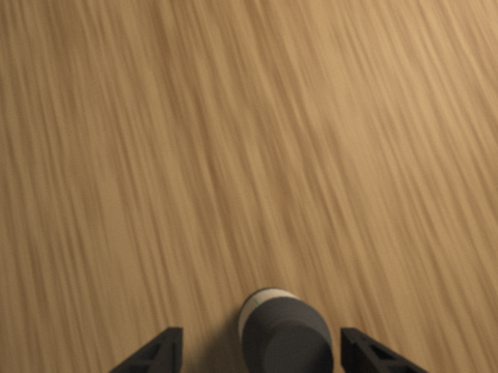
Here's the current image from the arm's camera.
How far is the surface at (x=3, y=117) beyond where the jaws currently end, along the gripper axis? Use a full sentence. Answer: Depth-wise, along the approach, the surface at (x=3, y=117) lies in front of the fingers by 11.4 centimeters.
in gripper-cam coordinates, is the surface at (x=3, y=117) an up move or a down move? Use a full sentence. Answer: Seen from the hand camera, aiming at the surface at (x=3, y=117) calls for a shift up.
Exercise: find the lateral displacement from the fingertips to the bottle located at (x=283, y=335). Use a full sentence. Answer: The left/right displacement of the bottle located at (x=283, y=335) relative to the tool tip is 1.0 centimeters right.
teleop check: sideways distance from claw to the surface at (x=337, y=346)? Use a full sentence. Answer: The TCP must translate sideways to align with the surface at (x=337, y=346), by 5.8 centimeters right.
